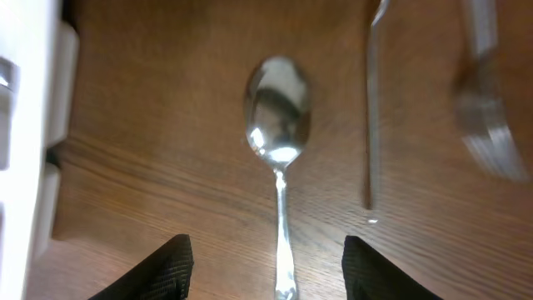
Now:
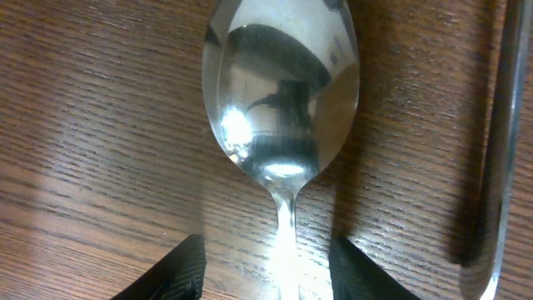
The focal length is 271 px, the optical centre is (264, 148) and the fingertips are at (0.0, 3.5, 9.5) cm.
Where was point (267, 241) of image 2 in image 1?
[271, 198]
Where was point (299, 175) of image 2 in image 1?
[286, 161]
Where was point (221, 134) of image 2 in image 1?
[251, 142]
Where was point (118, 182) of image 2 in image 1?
[196, 166]
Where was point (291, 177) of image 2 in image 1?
[283, 162]
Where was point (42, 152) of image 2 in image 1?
[158, 150]
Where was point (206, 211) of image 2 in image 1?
[240, 181]
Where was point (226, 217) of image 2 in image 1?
[250, 185]
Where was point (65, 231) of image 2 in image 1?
[164, 193]
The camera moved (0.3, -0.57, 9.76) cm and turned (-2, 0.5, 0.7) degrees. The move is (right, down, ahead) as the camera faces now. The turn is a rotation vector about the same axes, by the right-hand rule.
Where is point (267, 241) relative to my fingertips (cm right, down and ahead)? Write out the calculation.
Match in image 1: (271, 198)
Lens distortion: small
Corrected for the turn = (271, 198) rotated by (2, -0.5, -0.7) degrees = (269, 188)
Disparity in y = 188 - 241 = -53 px
Pixels from centre = 188 - 148 = 40 px
Depth = (focal length · move down - pixels from centre · move ahead) / disparity = (271 · (-0.57) - 40 · 9.76) / (-53) = (-154.47 - 390.4) / (-53) = -544.87 / (-53) = 10.3 cm
Right of the camera = (x - centre x) · depth / focal length = (267 - 264) · 10.3 / 271 = 0.1 cm
Down from the camera = (y - centre y) · depth / focal length = (241 - 148) · 10.3 / 271 = 3.5 cm
Offset = (right, down, depth) - fingertips = (0.1, 3.5, 10.3) - (0.0, 3.5, 9.5) = (0.1, 0.0, 0.8) cm
If I closed now, would that point be between the fingertips? maybe
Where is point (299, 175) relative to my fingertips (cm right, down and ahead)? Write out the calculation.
Match in image 1: (286, 161)
Lens distortion: small
Corrected for the turn = (286, 161) rotated by (2, -0.5, -0.7) degrees = (284, 151)
Disparity in y = 151 - 175 = -24 px
Pixels from centre = 151 - 148 = 3 px
Depth = (focal length · move down - pixels from centre · move ahead) / disparity = (271 · (-0.57) - 3 · 9.76) / (-24) = (-154.47 - 29.28) / (-24) = -183.75 / (-24) = 7.7 cm
Right of the camera = (x - centre x) · depth / focal length = (299 - 264) · 7.7 / 271 = 1.0 cm
Down from the camera = (y - centre y) · depth / focal length = (175 - 148) · 7.7 / 271 = 0.8 cm
Offset = (right, down, depth) - fingertips = (1.0, 0.8, 7.7) - (0.0, 3.5, 9.5) = (1.0, -2.7, -1.8) cm
If I closed now, would that point be between the fingertips? no
